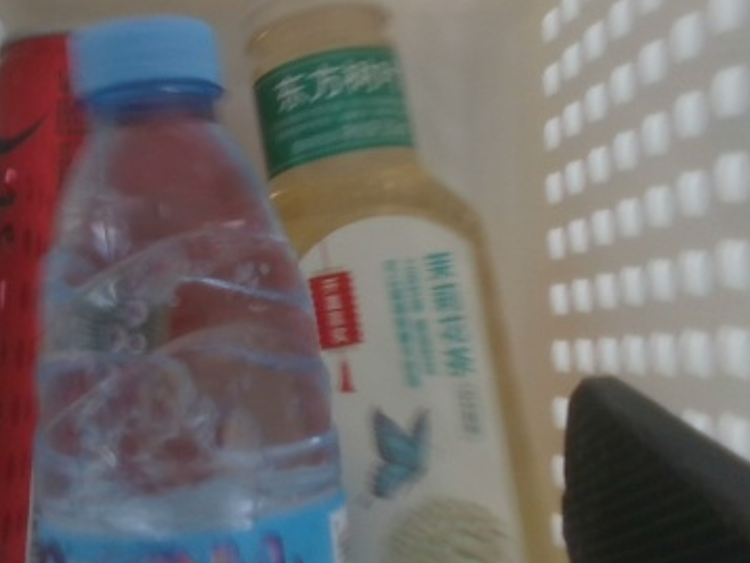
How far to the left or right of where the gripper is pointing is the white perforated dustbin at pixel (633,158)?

right 86 millimetres

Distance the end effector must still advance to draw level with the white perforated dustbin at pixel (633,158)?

around 115 millimetres

